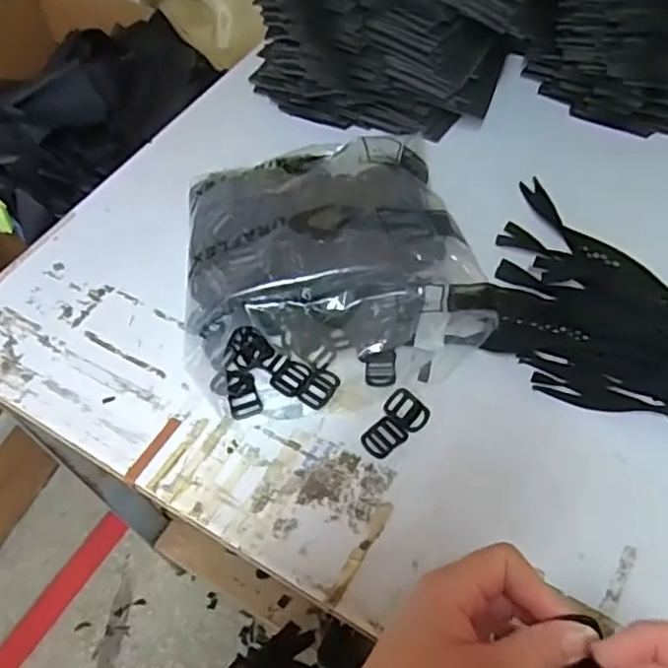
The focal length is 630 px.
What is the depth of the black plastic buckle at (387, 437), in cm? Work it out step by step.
Edges: (366, 451), (400, 424)
Actual span ~ 3.5 cm
Span in pixels = sqrt((400 - 366)**2 + (451 - 424)**2) = 43 px
Distance = focal length * actual span / span in pixels = 630 * 3.5 / 43 = 51.3 cm
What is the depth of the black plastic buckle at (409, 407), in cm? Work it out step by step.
Edges: (389, 396), (425, 425)
Actual span ~ 3.8 cm
Span in pixels = sqrt((425 - 389)**2 + (425 - 396)**2) = 46 px
Distance = focal length * actual span / span in pixels = 630 * 3.8 / 46 = 52.0 cm
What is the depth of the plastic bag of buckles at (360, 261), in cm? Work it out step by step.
Edges: (186, 318), (496, 320)
Actual span ~ 28.6 cm
Span in pixels = sqrt((496 - 186)**2 + (320 - 318)**2) = 310 px
Distance = focal length * actual span / span in pixels = 630 * 28.6 / 310 = 58.1 cm
